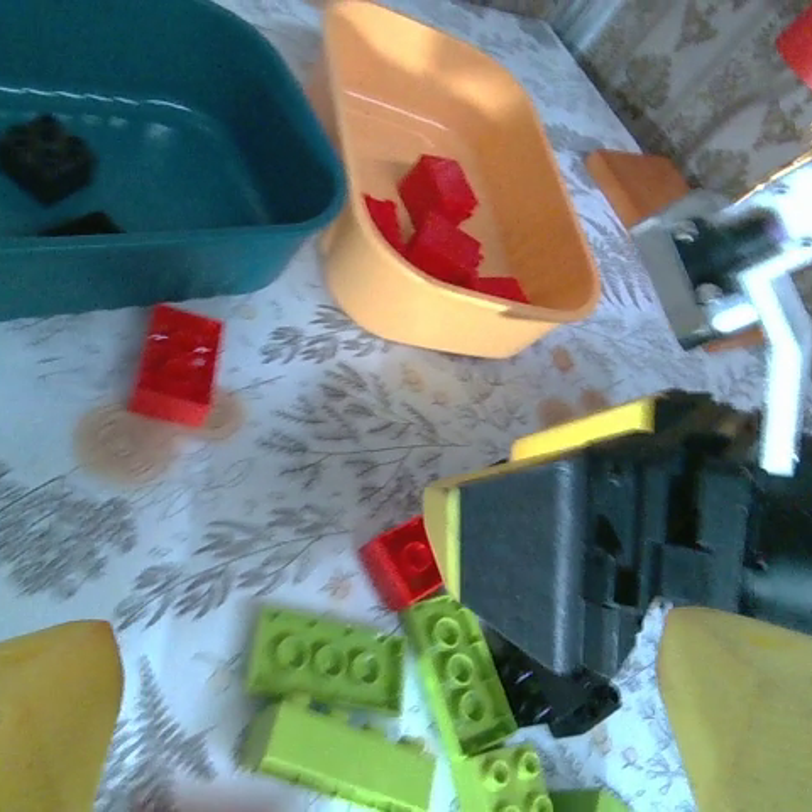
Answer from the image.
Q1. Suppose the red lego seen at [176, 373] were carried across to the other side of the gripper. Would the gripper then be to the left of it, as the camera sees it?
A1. yes

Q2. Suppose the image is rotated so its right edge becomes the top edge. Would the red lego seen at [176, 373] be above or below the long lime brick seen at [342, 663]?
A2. below

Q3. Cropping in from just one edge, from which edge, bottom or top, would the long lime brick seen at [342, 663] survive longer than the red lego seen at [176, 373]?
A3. top

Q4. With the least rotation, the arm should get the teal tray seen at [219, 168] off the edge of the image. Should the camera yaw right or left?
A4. right

